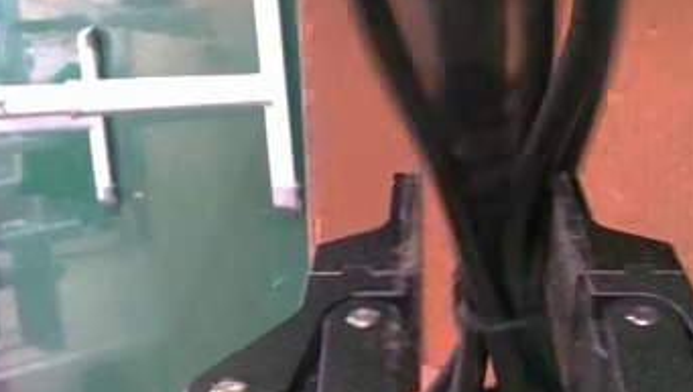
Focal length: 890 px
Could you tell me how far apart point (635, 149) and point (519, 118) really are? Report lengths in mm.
156
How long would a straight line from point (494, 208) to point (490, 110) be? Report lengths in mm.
17
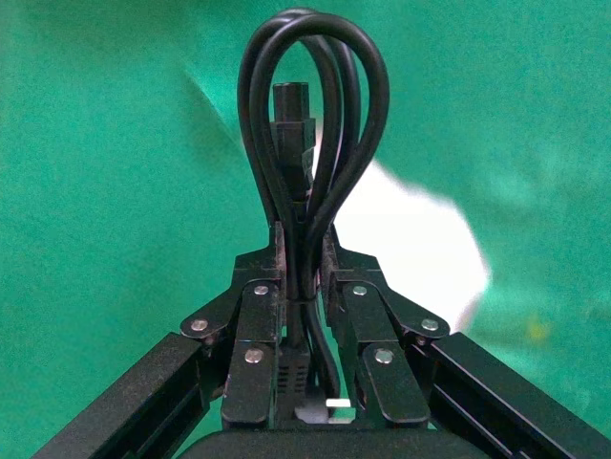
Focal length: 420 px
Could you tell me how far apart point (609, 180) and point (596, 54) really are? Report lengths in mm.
70
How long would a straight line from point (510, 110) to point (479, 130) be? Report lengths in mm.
20
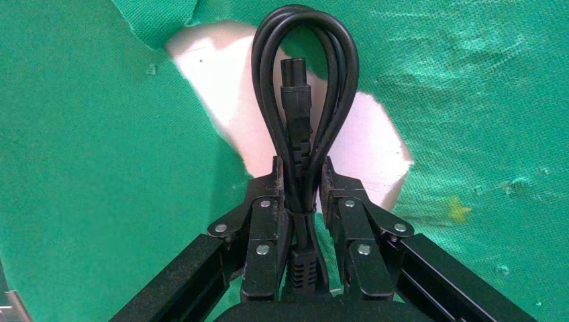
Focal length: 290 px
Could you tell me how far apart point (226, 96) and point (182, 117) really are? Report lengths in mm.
34
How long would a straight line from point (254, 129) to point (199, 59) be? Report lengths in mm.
52
